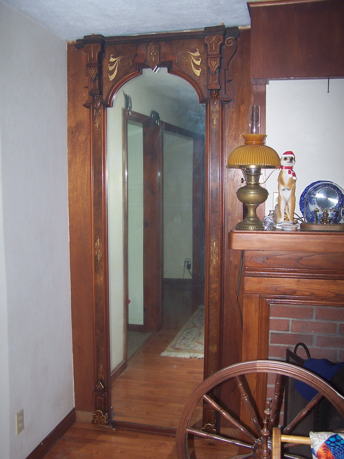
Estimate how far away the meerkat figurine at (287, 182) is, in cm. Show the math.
Endpoints: (286, 151), (283, 222)
Real size ≈ 34.7 cm
Size in the image = √((286 - 283)² + (222 - 151)²) = 71 px
Focal length ≈ 500 px
Depth = focal length · real size / size in the image = 500 · 34.7 / 71 = 244.4 cm
